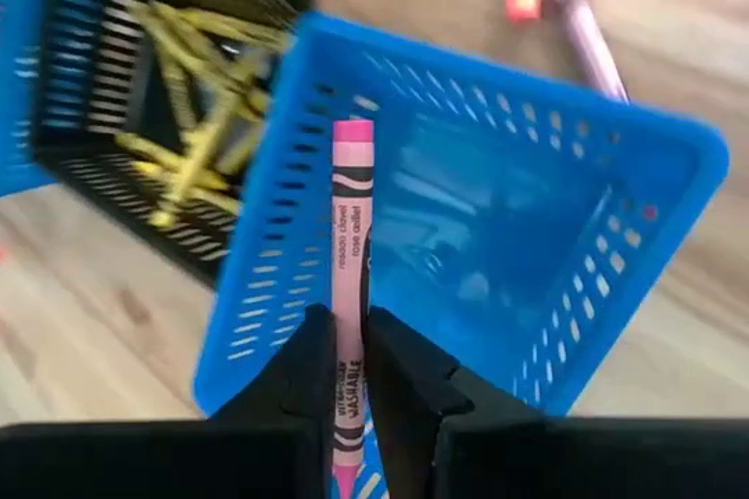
Q: Where along the depth axis is the pink crayon @ (353, 132), counting from the camera (centimeters)? Leave out the unit.
A: 8.8
Q: Left or right of the gripper: the black basket @ (100, 99)?
A: left
Q: How should I move — left/right, up/down — so the gripper aims at the pink crayon @ (353, 132) (centimeters)? Leave out the unit. Count right and up as positive.
A: (-0.3, 4.6)
Q: Vertical offset of the black basket @ (100, 99) w.r.t. gripper axis, tool frame. Give it in centimeters. Leave out the unit. Count up as positive.
A: 4.7
Q: Would the gripper still be short of the black basket @ (100, 99) after advancing 21 cm in the direction it points?
A: nope
